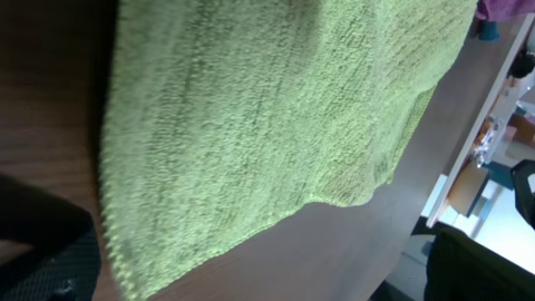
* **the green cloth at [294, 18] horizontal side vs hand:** right
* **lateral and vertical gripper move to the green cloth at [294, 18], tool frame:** right: 1 centimetre and up: 5 centimetres
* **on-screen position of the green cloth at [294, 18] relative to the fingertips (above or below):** above
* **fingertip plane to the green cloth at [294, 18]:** 6 centimetres
